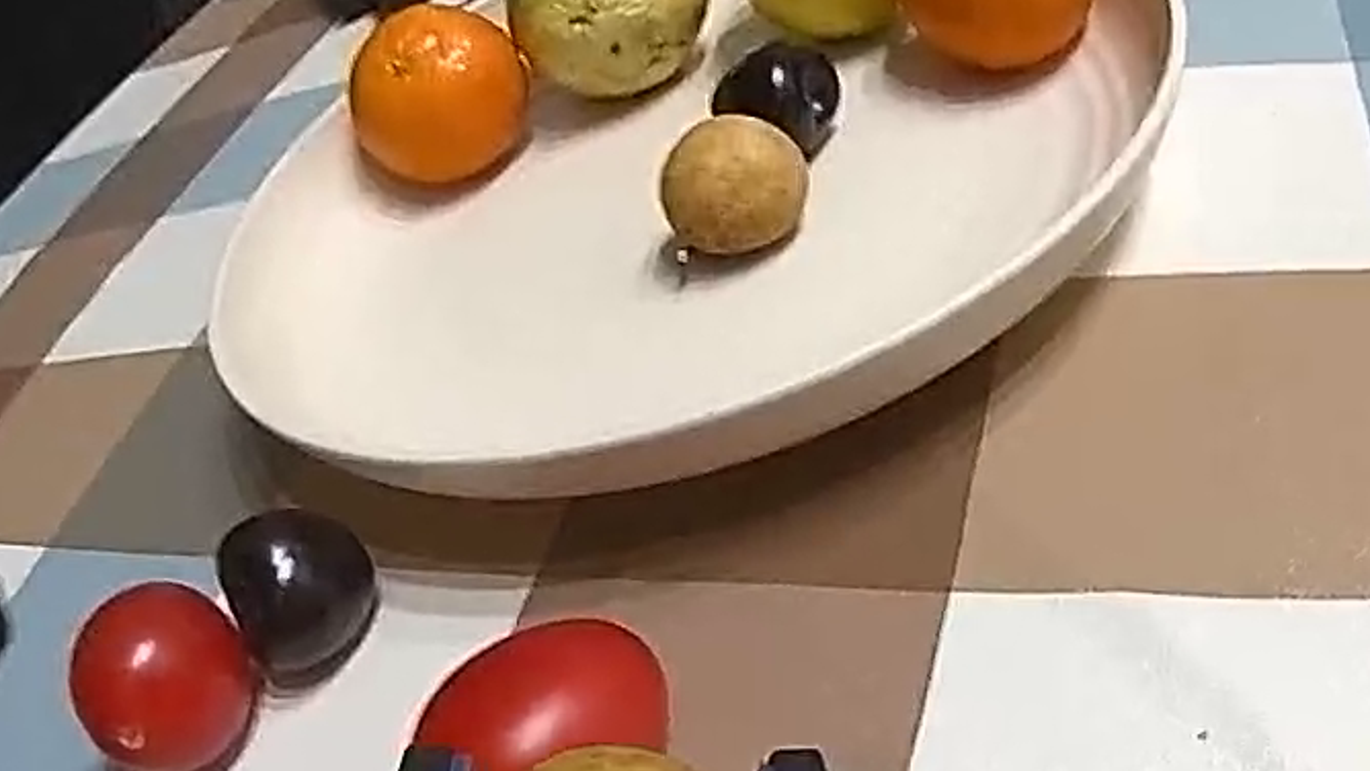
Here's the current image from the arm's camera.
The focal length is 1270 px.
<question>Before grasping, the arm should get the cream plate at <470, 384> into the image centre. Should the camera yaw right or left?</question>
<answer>left</answer>
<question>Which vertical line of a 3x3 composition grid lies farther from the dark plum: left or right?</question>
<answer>right</answer>
